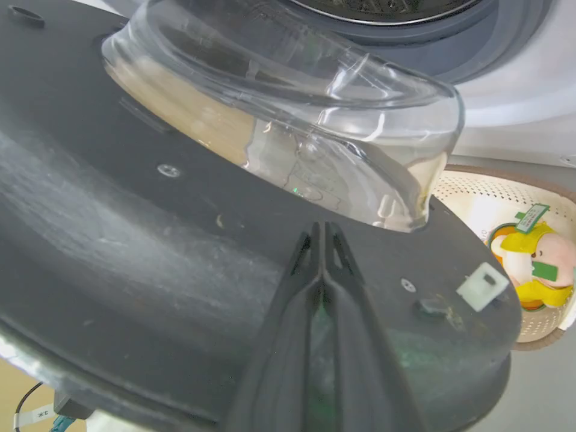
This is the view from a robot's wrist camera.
Prompt: what depth is the spot at pixel (564,364) at
[A] 42 centimeters
[B] 27 centimeters
Response: A

Prompt: what depth is the spot at pixel (404,47) at
[A] 72 centimeters
[B] 34 centimeters
Response: B

Prompt: what depth is the spot at pixel (563,299) at
[A] 18 centimeters
[B] 5 centimeters
[C] 9 centimeters
[D] 36 centimeters
Response: D

Prompt: what depth is the spot at pixel (536,214) at
[A] 174 centimeters
[B] 83 centimeters
[C] 19 centimeters
[D] 39 centimeters
Response: D

Prompt: what depth is the spot at pixel (557,413) at
[A] 9 centimeters
[B] 20 centimeters
[C] 90 centimeters
[D] 42 centimeters
Response: D

Prompt: what depth is the spot at pixel (511,166) at
[A] 46 centimeters
[B] 26 centimeters
[C] 81 centimeters
[D] 15 centimeters
Response: A

Prompt: Now find how far the spot at pixel (557,413) is from the spot at pixel (536,214).
[A] 19 centimeters
[B] 33 centimeters
[C] 58 centimeters
[D] 100 centimeters
Response: B

